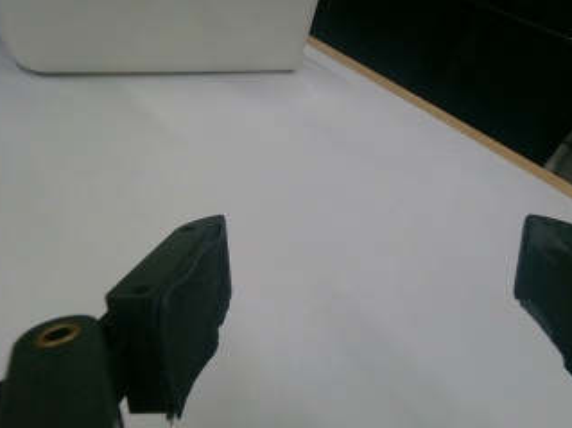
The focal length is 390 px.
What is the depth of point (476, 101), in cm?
163.9
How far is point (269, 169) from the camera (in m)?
0.279
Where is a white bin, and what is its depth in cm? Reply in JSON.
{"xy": [65, 34], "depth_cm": 28.1}
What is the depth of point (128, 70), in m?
0.325
